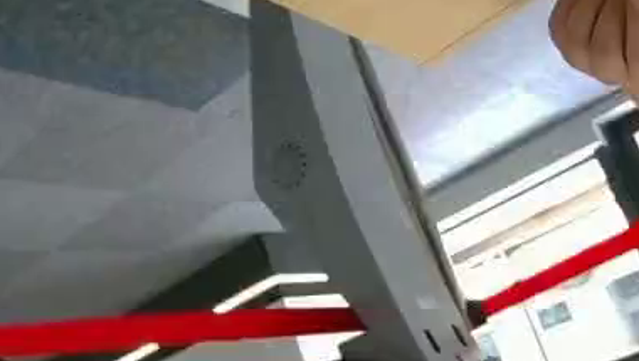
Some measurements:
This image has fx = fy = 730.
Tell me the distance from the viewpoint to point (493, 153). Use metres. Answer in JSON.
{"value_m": 3.42}
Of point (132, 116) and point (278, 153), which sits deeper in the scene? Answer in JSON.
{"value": "point (132, 116)"}
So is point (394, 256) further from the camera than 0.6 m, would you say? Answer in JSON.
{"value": true}
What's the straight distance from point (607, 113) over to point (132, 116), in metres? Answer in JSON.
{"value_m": 2.07}
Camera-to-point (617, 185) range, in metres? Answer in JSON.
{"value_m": 3.15}
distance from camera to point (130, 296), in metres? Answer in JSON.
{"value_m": 3.54}
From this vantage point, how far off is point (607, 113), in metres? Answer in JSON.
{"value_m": 3.15}
